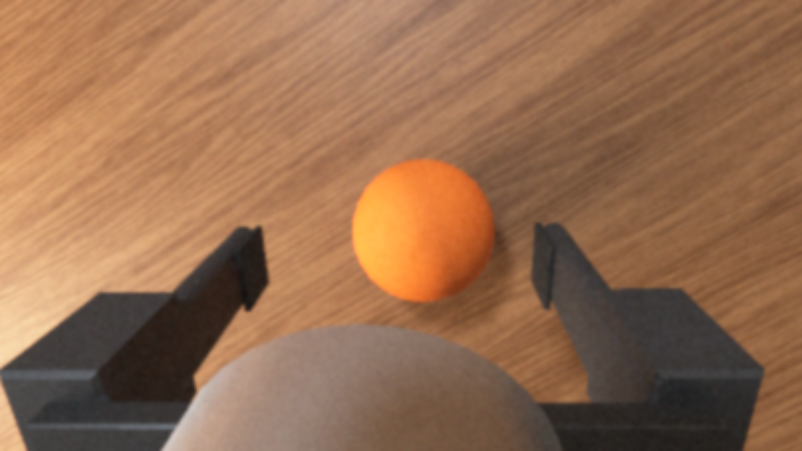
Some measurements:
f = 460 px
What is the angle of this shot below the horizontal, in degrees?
79°
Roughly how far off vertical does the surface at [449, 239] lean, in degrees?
64°
